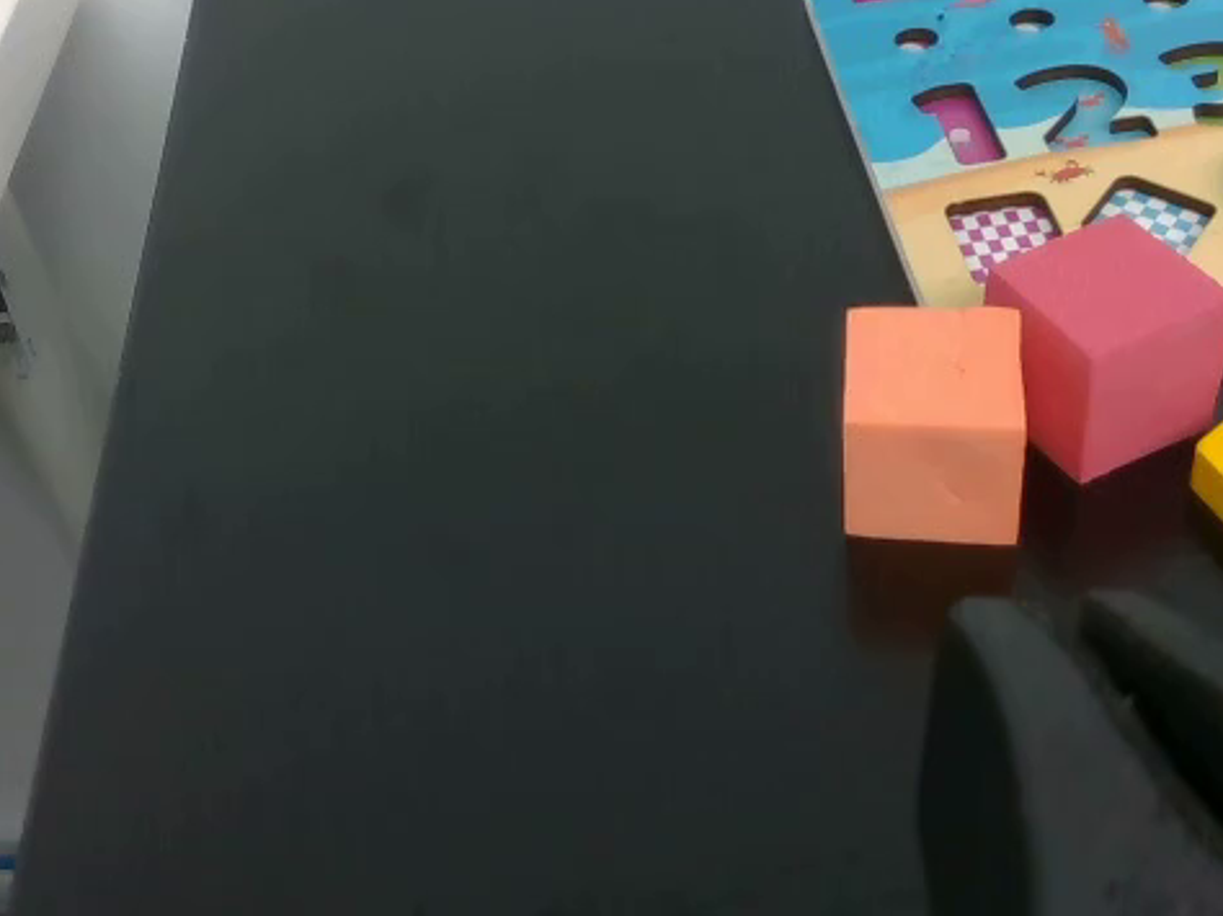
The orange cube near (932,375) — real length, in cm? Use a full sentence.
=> Taking its longest dimension, the orange cube near (932,375) measures about 4.7 cm.
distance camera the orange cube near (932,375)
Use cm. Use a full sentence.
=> From the lens, the orange cube near (932,375) is about 31.2 cm away.
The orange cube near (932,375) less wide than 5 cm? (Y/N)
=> Y
